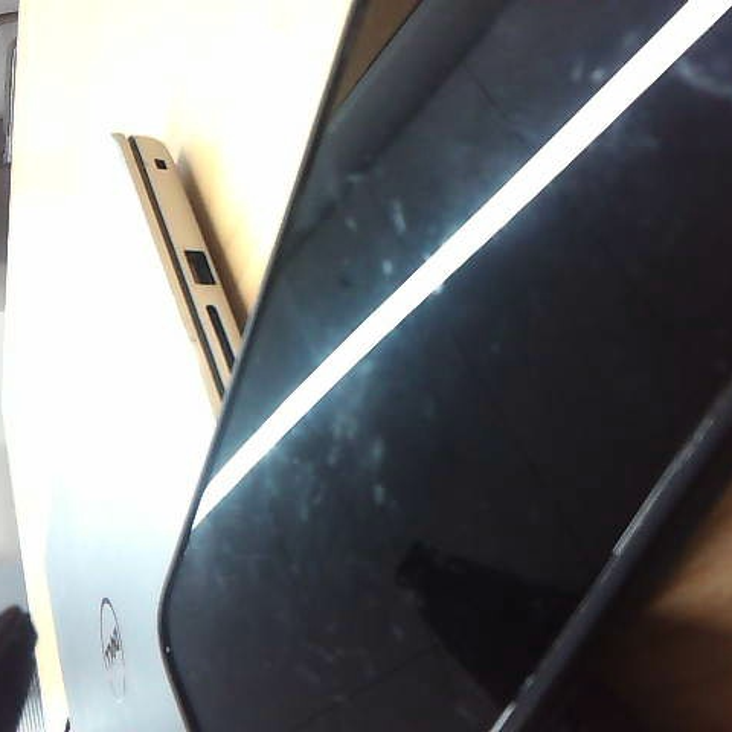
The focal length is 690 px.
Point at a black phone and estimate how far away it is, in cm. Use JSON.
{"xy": [540, 290], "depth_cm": 8.4}
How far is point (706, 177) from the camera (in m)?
0.07
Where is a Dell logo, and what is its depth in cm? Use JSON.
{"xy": [110, 636], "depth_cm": 25.8}
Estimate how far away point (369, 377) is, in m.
0.10
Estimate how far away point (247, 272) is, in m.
0.18
